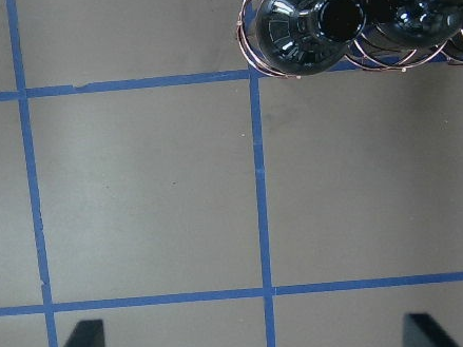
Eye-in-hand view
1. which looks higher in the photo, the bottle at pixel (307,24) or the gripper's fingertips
the bottle at pixel (307,24)
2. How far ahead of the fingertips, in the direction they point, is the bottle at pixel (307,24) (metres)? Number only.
0.131
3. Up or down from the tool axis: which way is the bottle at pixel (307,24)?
up
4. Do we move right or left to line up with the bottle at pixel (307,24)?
right
